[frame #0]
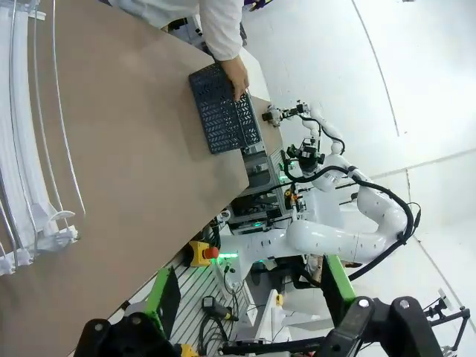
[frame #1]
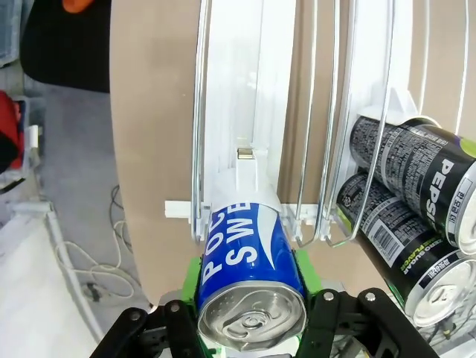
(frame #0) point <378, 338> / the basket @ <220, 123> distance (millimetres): 785
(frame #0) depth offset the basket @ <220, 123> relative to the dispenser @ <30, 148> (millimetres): 549
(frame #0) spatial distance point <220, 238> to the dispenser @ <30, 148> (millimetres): 828
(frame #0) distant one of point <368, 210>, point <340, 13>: point <340, 13>
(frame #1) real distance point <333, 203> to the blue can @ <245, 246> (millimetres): 146
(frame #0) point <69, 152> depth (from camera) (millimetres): 347
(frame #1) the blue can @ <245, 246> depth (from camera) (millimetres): 126
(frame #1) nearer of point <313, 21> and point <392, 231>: point <392, 231>
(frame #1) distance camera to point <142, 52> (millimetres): 186
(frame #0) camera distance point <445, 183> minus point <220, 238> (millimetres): 2000
